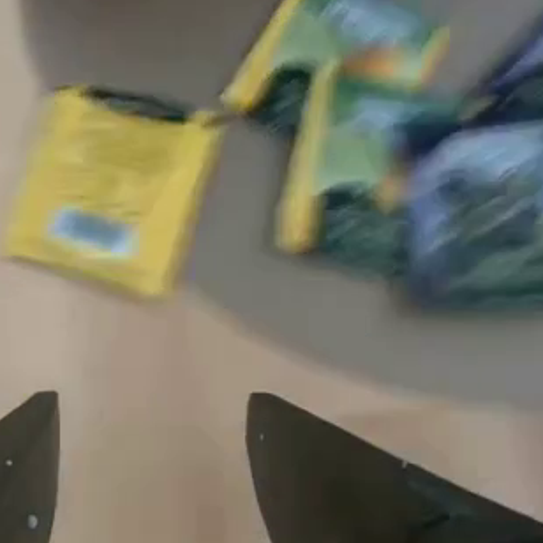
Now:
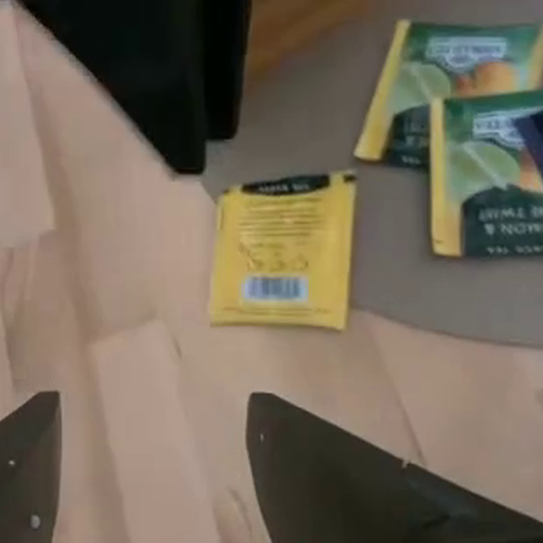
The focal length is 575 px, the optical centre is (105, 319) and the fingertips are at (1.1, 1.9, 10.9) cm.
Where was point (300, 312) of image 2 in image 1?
[113, 268]
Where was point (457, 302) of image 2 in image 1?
[281, 302]
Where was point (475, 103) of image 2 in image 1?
[360, 84]
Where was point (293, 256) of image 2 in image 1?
[124, 198]
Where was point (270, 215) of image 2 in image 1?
[110, 138]
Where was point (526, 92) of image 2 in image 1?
[409, 91]
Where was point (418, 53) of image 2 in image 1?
[319, 3]
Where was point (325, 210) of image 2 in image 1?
[174, 153]
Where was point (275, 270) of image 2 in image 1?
[99, 209]
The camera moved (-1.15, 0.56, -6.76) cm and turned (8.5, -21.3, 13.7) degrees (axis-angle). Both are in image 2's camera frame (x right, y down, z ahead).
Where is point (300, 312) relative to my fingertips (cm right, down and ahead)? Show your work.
Same point in image 1: (113, 268)
Lens distortion: small
With the camera's turn undone = (113, 268) rotated by (-8.5, 21.3, -13.7) degrees = (333, 326)
Parallax in x = 333 - 300 = 33 px
Pixels from centre = 333 - 105 = 228 px
Depth = (focal length * move right - pixels from centre * move ahead) / parallax = (575 * (-1.15) - 228 * (-6.76)) / 33 = (-661.25 - (-1541.28)) / 33 = 880.03 / 33 = 26.7 cm
Right of the camera = (x - centre x) * depth / focal length = (300 - 105) * 26.7 / 575 = 9.1 cm
Down from the camera = (y - centre y) * depth / focal length = (312 - 319) * 26.7 / 575 = -0.3 cm
From the fingertips = (right, down, depth) - fingertips = (9.1, -0.3, 26.7) - (1.1, 1.9, 10.9) = (8.0, -2.2, 15.8) cm
Between the fingers? no
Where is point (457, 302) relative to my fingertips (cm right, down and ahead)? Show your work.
Same point in image 1: (281, 302)
Lens distortion: small
With the camera's turn undone = (281, 302) rotated by (-8.5, 21.3, -13.7) degrees = (557, 313)
Parallax in x = 557 - 457 = 100 px
Pixels from centre = 557 - 105 = 452 px
Depth = (focal length * move right - pixels from centre * move ahead) / parallax = (575 * (-1.15) - 452 * (-6.76)) / 100 = (-661.25 - (-3055.52)) / 100 = 2394.27 / 100 = 23.9 cm
Right of the camera: about 14.8 cm
Down from the camera: about -0.7 cm
From the fingertips = (right, down, depth) - fingertips = (14.8, -0.7, 23.9) - (1.1, 1.9, 10.9) = (13.7, -2.6, 13.0) cm
Between the fingers? no
